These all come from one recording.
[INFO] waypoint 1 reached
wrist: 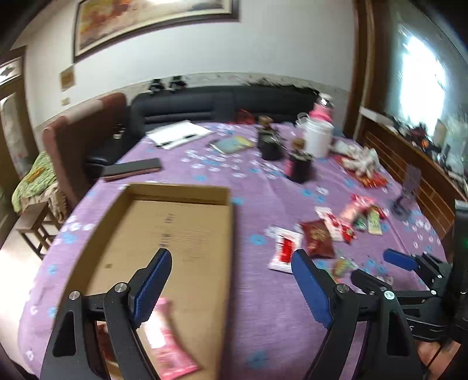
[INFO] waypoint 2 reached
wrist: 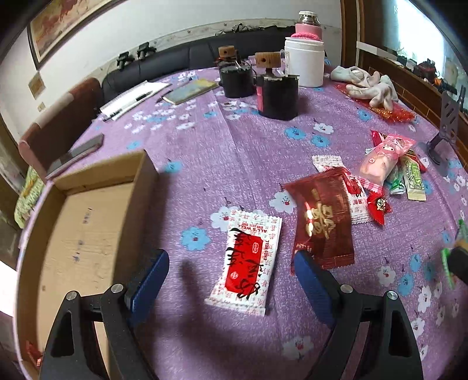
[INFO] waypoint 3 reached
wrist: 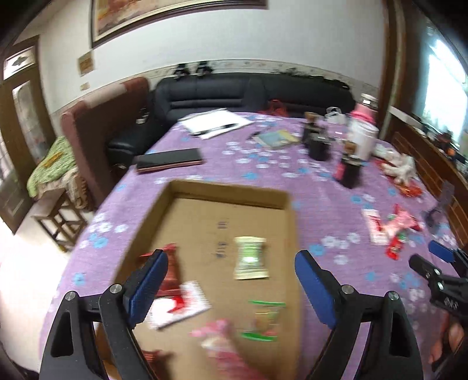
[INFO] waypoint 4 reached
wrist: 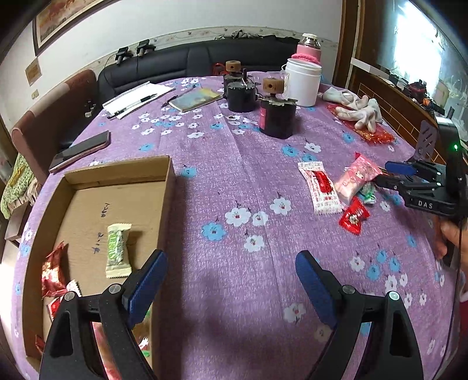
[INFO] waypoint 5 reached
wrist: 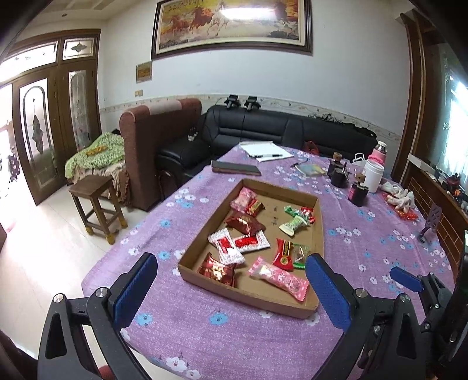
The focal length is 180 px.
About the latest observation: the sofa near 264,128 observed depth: 152.6 cm
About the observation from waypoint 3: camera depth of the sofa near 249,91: 120.3 cm
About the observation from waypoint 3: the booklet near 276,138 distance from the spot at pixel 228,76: 113.5 cm
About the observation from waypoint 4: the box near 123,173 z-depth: 20.4 cm
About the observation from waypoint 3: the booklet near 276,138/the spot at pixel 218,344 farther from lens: the booklet near 276,138
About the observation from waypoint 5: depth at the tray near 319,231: 32.1 cm
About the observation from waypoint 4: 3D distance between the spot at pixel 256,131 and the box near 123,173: 21.3 cm
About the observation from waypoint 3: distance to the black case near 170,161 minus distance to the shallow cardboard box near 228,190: 9.4 cm
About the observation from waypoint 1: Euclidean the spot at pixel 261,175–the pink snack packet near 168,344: 35.7 cm
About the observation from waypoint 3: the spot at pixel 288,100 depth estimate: 121.9 cm
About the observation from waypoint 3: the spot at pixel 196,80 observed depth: 121.6 cm
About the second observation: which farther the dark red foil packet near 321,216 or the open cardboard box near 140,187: the open cardboard box
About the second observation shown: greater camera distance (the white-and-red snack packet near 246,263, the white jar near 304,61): the white jar
